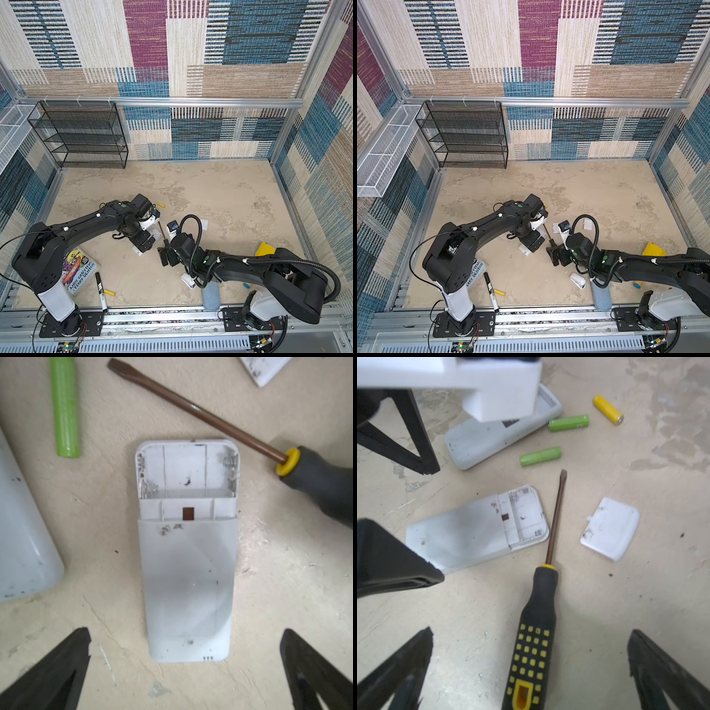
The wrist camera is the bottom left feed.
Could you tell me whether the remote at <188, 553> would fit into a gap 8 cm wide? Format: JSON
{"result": true}
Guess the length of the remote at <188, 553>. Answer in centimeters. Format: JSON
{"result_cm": 12.7}
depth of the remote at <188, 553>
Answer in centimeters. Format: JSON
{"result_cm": 10.8}
